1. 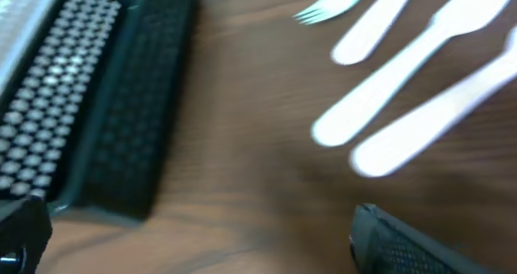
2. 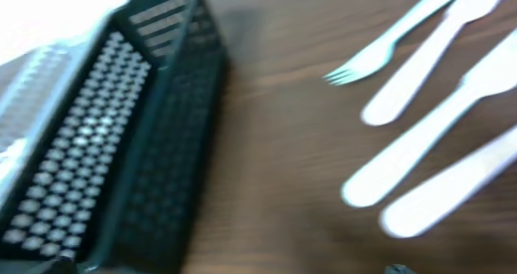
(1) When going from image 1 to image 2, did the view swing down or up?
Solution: up
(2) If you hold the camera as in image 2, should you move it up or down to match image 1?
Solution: down
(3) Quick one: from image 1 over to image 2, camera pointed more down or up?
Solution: up
